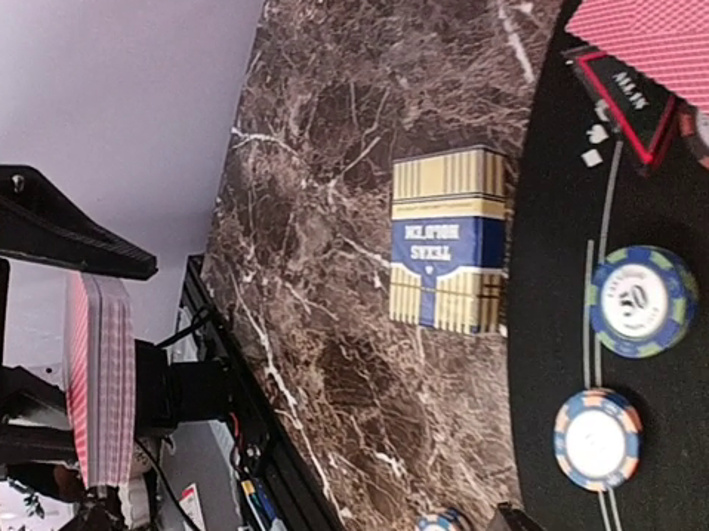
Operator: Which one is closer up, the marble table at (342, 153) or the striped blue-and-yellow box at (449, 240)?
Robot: I'd say the striped blue-and-yellow box.
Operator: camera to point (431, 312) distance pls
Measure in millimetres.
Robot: Around 258 millimetres.
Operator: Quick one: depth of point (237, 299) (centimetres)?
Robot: That's 51.3 centimetres.
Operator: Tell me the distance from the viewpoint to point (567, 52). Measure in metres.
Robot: Approximately 0.199 metres.
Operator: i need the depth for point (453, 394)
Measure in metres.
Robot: Its depth is about 0.267 metres.
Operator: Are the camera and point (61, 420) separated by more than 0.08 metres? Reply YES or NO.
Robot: YES
